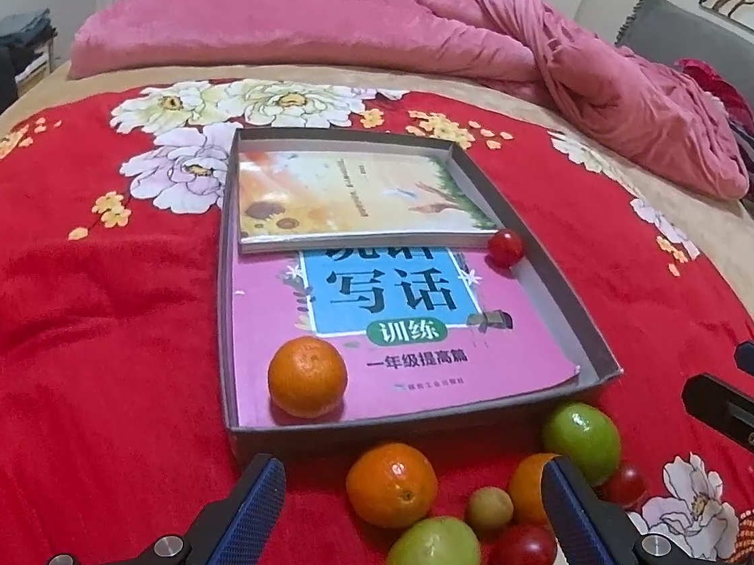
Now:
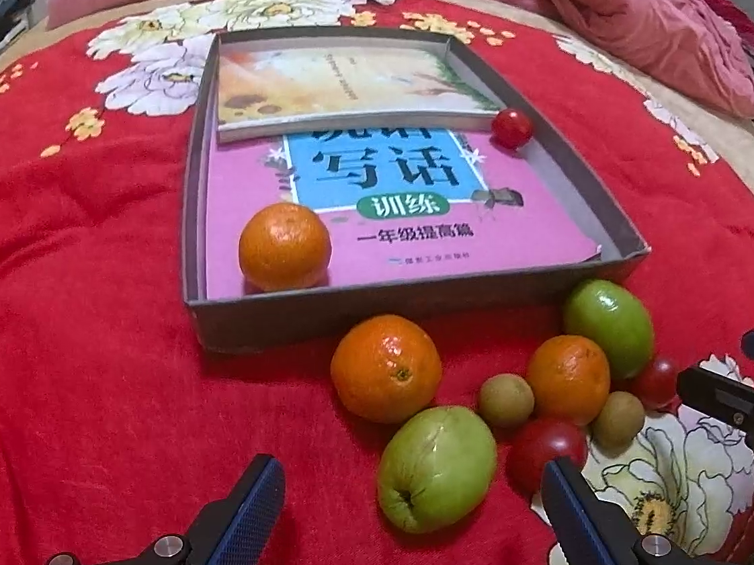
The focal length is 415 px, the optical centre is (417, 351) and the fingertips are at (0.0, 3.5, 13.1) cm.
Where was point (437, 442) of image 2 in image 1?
[434, 547]
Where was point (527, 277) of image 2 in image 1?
[513, 404]
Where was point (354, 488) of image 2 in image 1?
out of view
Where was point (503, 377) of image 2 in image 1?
[488, 490]
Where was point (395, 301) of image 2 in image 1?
[401, 431]
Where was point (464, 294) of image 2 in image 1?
[459, 421]
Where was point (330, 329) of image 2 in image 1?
[345, 449]
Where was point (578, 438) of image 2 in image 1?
[549, 541]
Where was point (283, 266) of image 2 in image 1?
[309, 398]
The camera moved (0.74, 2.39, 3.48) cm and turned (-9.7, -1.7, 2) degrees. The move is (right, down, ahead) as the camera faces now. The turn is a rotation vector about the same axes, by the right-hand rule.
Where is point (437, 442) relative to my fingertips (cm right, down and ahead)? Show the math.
Same point in image 1: (434, 547)
Lens distortion: too large to triangulate
Depth by eye ~ 13.4 cm
Right of the camera = (x - centre x) * depth / focal length = (437 - 417) * 13.4 / 415 = 0.6 cm
Down from the camera = (y - centre y) * depth / focal length = (442 - 351) * 13.4 / 415 = 2.9 cm
From the fingertips = (right, down, depth) - fingertips = (0.6, 2.9, 13.4) - (0.0, 3.5, 13.1) = (0.6, -0.6, 0.3) cm
Would closing now pinch that exact spot? yes
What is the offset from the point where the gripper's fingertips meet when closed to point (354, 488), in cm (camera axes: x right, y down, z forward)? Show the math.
Same point in image 1: out of view, so can't triangulate
Depth by eye ~ 14.8 cm
Right of the camera ~ -2.3 cm
Down from the camera ~ 5.1 cm
From the fingertips = (right, down, depth) - fingertips = (-2.3, 5.1, 14.8) - (0.0, 3.5, 13.1) = (-2.3, 1.6, 1.7) cm
Would closing now pinch that exact spot? no
